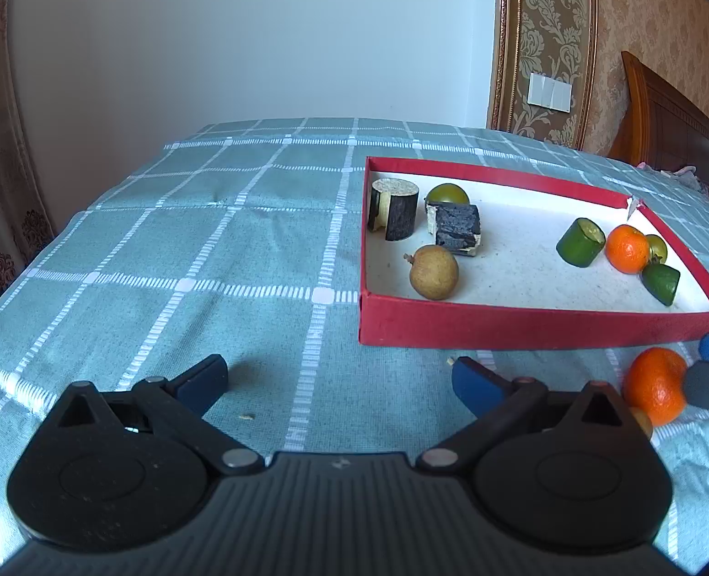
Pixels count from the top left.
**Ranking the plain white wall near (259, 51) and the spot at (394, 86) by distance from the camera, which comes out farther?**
The spot at (394, 86) sits farther back.

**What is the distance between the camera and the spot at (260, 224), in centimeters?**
That's 25.4 cm.

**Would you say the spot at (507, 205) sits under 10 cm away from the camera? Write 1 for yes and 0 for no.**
0

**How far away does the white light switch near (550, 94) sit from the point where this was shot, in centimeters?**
I'd say 70.2 cm.

